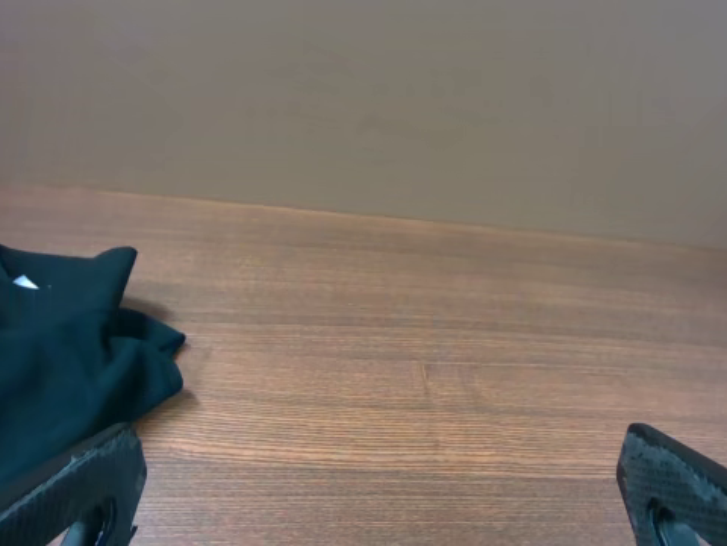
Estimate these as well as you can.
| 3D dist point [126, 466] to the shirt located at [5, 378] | 23.1 centimeters |
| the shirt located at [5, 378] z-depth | 26.9 centimeters |
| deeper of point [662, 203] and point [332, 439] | point [662, 203] |
